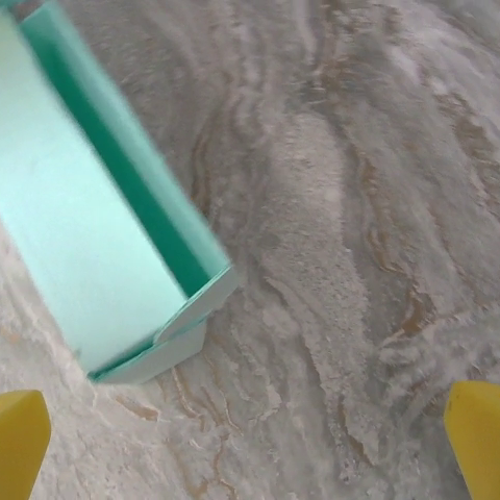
Compute the distance between the fingertips and the box at <64, 208>. I need it in meters. Use a full sentence.
Measured from the fingertips, the box at <64, 208> is 0.091 m away.
